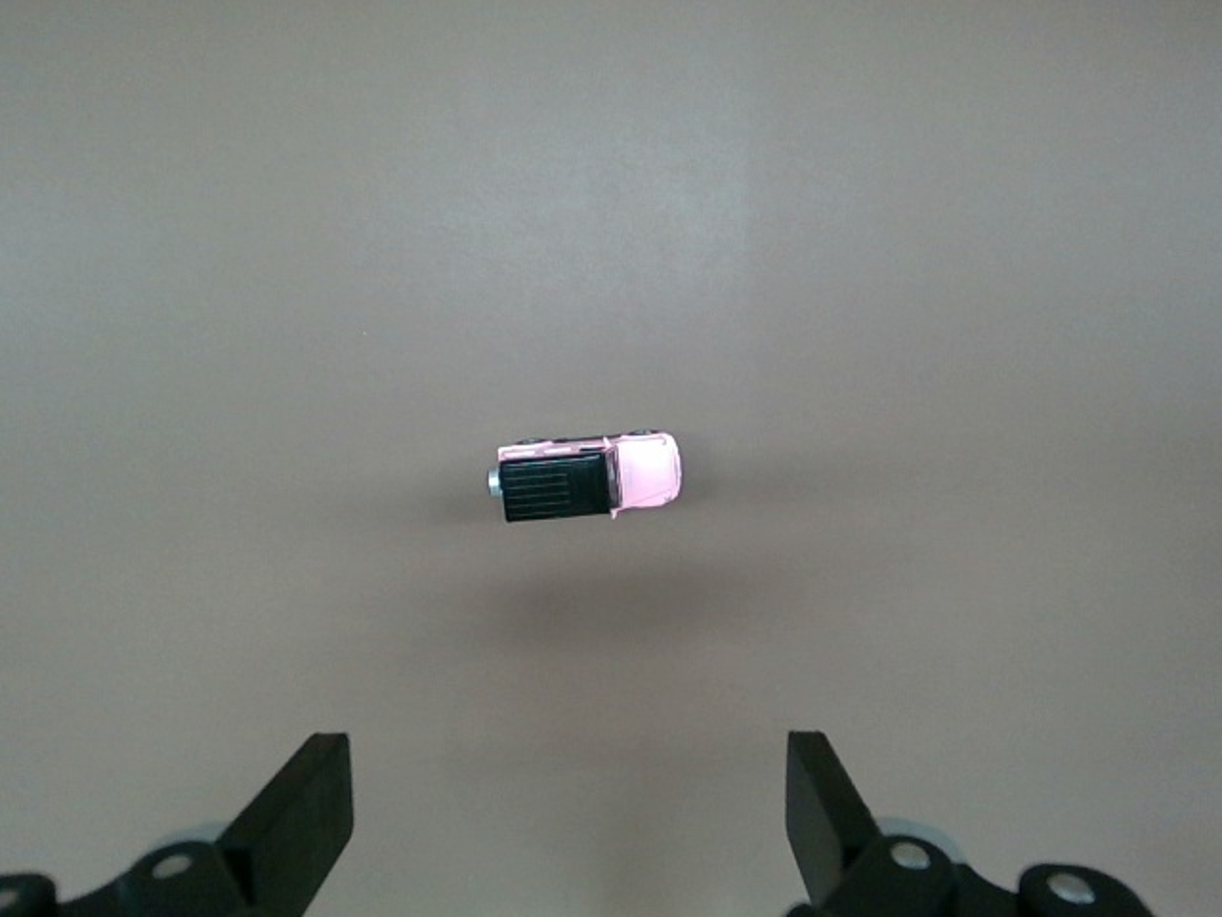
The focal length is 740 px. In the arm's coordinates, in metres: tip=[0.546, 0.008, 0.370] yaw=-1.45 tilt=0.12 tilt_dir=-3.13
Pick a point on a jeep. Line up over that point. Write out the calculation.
Jeep: at (585, 478)
Going straight down, the gripper lands at: (608, 454)
Error right in the picture: about -0.015 m
Error up in the picture: about -0.014 m
Picture right, in the arm's axes = (cos(yaw), sin(yaw)) = (cos(-1.45), sin(-1.45)) = (0.121, -0.993)
Picture up, in the arm's axes = (-sin(yaw), cos(yaw)) = (0.993, 0.121)
Move = error right * picture right + error up * picture up = -0.015 * (0.121, -0.993) + (-0.014) * (0.993, 0.121) = (-0.016, 0.013) m
New position = tip + move = (0.546, 0.008) + (-0.016, 0.013) = (0.530, 0.021) m
Distance to move = sqrt((-0.016)^2 + 0.013^2) = 0.021 m
Already lined up (within 0.02 m)? 0.021 >= 0.02, so no
